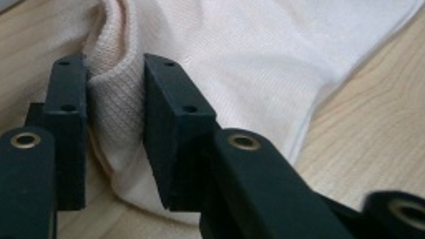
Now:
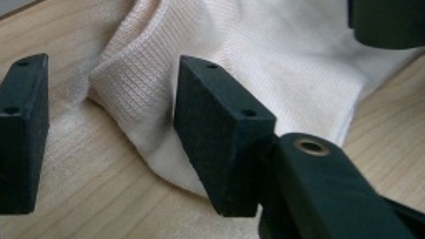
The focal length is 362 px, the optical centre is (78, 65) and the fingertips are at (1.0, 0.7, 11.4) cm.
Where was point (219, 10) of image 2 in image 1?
[179, 20]
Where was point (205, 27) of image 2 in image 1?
[163, 40]
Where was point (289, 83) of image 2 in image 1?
[245, 94]
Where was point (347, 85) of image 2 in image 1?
[302, 91]
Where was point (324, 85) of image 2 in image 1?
[279, 94]
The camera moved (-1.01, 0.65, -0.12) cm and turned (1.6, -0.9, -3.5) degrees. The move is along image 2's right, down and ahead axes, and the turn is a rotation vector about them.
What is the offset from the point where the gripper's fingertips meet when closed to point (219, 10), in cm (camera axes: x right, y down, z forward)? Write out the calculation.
In image 1: (179, 20)
Lens distortion: small
Without the rotation = (179, 20) rotated by (-1.6, 0.9, 3.5) degrees = (187, 36)
Disparity in x = 187 - 219 = -32 px
Pixels from centre = 187 - 78 = 109 px
Depth = (focal length × move right - pixels from centre × move ahead) / disparity = (362 × (-1.01) - 109 × (-0.12)) / (-32) = (-365.62 - (-13.08)) / (-32) = -352.54 / (-32) = 11.0 cm
Right of the camera = (x - centre x) × depth / focal length = (219 - 78) × 11.0 / 362 = 4.3 cm
Down from the camera = (y - centre y) × depth / focal length = (10 - 65) × 11.0 / 362 = -1.7 cm
From the fingertips = (right, down, depth) - fingertips = (4.3, -1.7, 11.0) - (1.0, 0.7, 11.4) = (3.3, -2.4, -0.4) cm
Between the fingers? no
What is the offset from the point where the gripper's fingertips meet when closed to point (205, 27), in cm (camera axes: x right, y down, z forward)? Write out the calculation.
In image 1: (163, 40)
Lens distortion: small
Without the rotation = (163, 40) rotated by (-1.6, 0.9, 3.5) degrees = (170, 55)
Disparity in x = 170 - 205 = -35 px
Pixels from centre = 170 - 78 = 92 px
Depth = (focal length × move right - pixels from centre × move ahead) / disparity = (362 × (-1.01) - 92 × (-0.12)) / (-35) = (-365.62 - (-11.04)) / (-35) = -354.58 / (-35) = 10.1 cm
Right of the camera = (x - centre x) × depth / focal length = (205 - 78) × 10.1 / 362 = 3.5 cm
Down from the camera = (y - centre y) × depth / focal length = (27 - 65) × 10.1 / 362 = -1.1 cm
From the fingertips = (right, down, depth) - fingertips = (3.5, -1.1, 10.1) - (1.0, 0.7, 11.4) = (2.5, -1.8, -1.3) cm
Between the fingers? no
